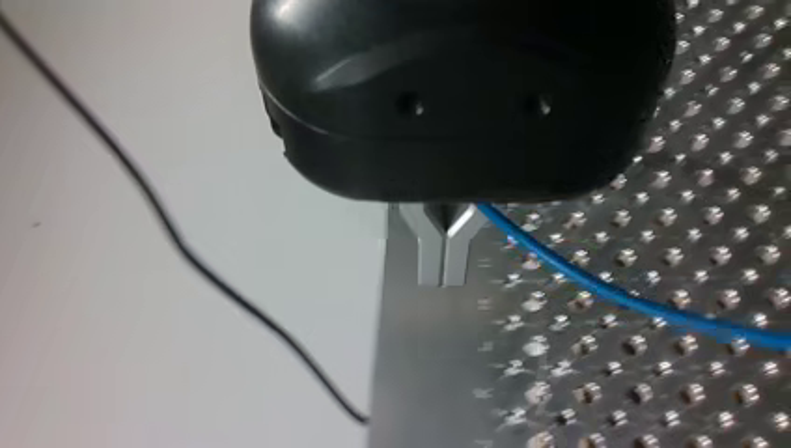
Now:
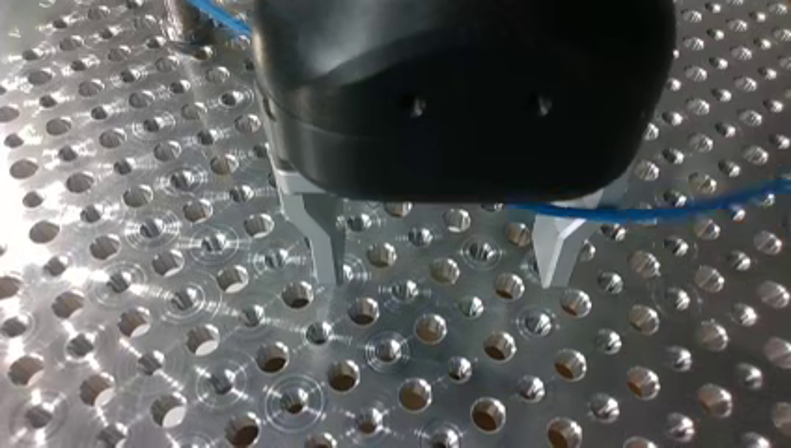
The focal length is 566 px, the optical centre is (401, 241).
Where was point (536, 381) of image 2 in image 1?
out of view
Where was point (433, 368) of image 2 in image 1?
out of view
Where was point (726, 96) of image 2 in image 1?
out of view
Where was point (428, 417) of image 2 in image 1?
out of view
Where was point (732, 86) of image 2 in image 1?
out of view
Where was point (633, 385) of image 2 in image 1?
out of view
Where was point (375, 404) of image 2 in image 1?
out of view
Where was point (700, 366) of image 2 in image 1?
out of view
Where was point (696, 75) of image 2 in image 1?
out of view
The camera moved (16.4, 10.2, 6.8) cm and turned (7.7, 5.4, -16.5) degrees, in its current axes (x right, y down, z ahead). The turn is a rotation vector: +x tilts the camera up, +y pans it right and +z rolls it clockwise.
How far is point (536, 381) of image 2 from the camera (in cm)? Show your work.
Same point in image 1: out of view, so can't triangulate
Depth ≈ 15.7 cm
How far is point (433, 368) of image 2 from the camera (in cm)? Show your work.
Same point in image 1: out of view, so can't triangulate
Depth ≈ 15.7 cm
